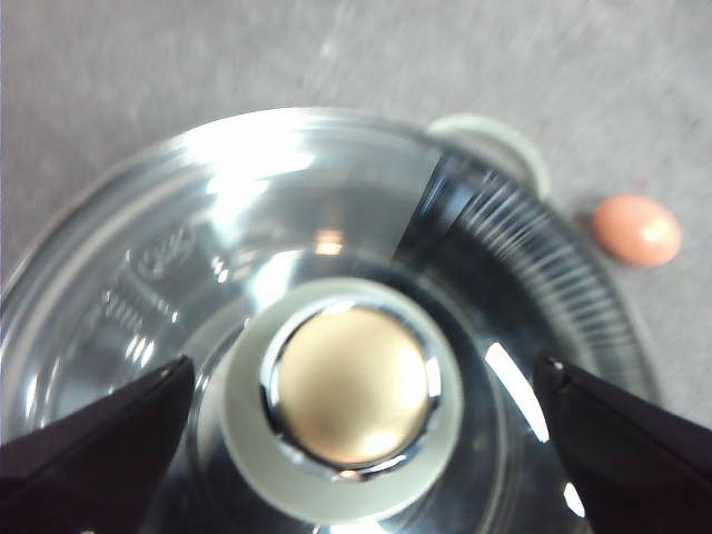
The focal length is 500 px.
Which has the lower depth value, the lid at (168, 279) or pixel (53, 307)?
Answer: pixel (53, 307)
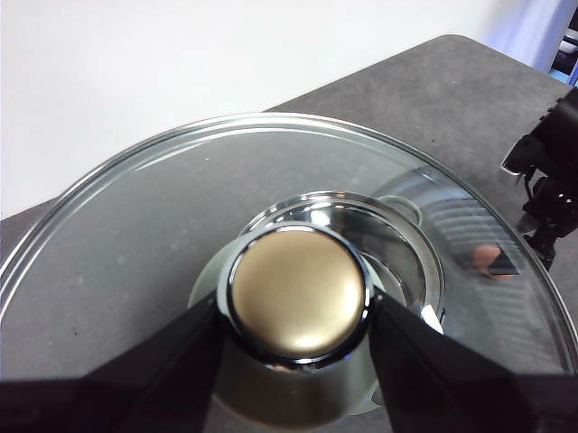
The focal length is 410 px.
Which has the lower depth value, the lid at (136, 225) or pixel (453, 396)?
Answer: pixel (453, 396)
